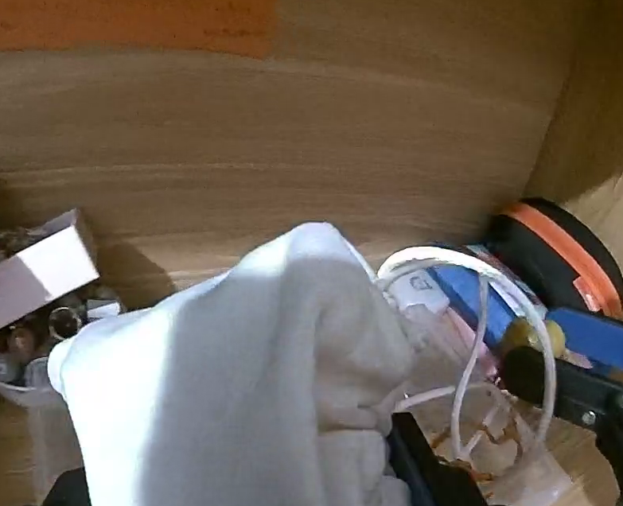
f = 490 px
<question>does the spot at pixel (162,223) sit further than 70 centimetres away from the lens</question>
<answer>Nope</answer>
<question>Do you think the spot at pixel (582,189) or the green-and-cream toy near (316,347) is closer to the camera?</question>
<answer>I can't tell, because I don't see any green-and-cream toy.</answer>
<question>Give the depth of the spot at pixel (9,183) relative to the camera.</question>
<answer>Approximately 26.0 centimetres.</answer>
